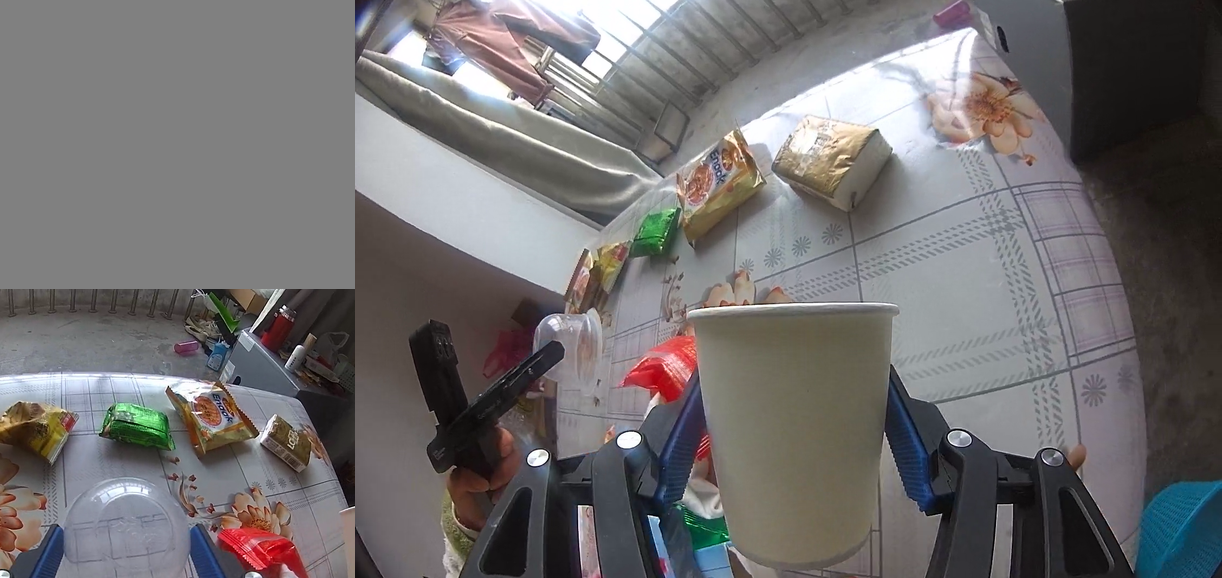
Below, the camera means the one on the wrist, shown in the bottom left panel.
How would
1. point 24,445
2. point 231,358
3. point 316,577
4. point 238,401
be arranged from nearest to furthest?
1. point 24,445
2. point 316,577
3. point 238,401
4. point 231,358

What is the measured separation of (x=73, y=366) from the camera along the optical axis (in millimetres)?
1051

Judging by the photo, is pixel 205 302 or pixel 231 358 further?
pixel 205 302

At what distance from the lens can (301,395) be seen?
731mm

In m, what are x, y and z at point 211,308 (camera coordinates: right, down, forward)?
(0.199, -0.631, 1.117)

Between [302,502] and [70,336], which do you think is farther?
[70,336]

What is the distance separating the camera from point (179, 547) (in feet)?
0.356

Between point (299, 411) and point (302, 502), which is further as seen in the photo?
point (299, 411)

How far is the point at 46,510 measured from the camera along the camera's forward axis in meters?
0.176

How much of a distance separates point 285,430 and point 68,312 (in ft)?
5.558

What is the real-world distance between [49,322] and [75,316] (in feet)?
0.648

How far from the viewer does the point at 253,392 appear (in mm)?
414

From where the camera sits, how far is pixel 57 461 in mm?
210

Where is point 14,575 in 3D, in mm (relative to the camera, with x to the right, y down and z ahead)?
(-55, 49, 60)

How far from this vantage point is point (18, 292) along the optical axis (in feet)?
3.948

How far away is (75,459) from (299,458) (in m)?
0.276

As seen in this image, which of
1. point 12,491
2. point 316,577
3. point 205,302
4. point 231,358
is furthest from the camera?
point 205,302

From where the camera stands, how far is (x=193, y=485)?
0.798 feet

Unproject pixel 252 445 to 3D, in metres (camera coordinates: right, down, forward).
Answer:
(0.100, 0.014, 0.315)

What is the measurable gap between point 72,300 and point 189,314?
89.3 centimetres

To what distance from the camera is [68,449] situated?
22.2cm

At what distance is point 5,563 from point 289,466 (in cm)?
35.0

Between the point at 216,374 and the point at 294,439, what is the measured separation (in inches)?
44.04
